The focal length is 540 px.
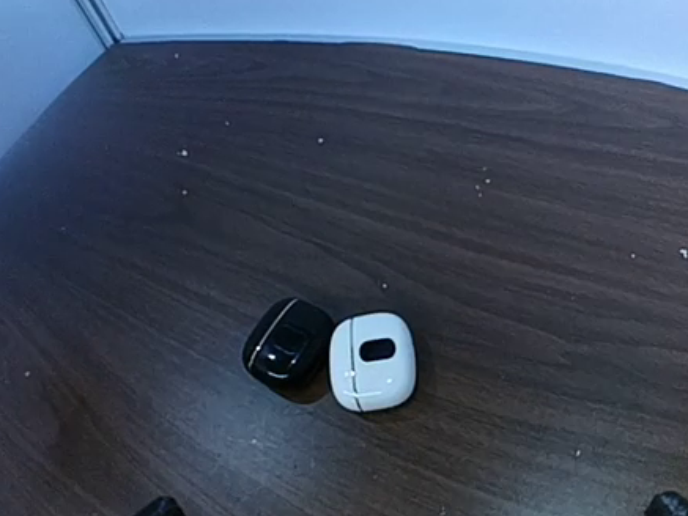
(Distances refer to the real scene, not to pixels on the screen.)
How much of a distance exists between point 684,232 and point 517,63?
0.689ft

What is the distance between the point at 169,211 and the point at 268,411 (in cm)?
20.8

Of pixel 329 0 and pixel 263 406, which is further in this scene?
pixel 329 0

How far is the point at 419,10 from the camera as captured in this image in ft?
1.499

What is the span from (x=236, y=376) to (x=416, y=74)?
28.8 cm

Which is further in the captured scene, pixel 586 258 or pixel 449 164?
pixel 449 164

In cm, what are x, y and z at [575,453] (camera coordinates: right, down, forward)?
(11.0, 9.6, 22.9)

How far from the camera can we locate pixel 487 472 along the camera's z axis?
0.238 metres

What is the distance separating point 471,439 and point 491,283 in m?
0.093

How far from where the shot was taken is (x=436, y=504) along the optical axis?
23.7 centimetres

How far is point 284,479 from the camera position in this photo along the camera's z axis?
0.269m

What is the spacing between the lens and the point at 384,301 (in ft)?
1.033

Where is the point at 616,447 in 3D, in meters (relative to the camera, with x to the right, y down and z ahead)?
(0.129, 0.093, 0.224)

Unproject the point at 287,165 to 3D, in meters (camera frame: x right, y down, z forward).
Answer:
(-0.045, -0.072, 0.414)

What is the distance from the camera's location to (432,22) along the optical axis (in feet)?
1.507

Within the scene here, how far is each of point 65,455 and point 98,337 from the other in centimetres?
9.2

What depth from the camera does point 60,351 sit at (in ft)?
1.231

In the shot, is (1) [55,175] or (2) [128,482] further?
(1) [55,175]

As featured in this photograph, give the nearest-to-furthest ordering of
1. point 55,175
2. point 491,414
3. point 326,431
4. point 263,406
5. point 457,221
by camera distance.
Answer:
1. point 491,414
2. point 326,431
3. point 263,406
4. point 457,221
5. point 55,175

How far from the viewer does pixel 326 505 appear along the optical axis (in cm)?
25.3

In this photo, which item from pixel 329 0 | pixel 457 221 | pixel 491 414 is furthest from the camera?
pixel 329 0

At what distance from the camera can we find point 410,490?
0.246 m

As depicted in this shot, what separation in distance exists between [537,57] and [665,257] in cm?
22.6
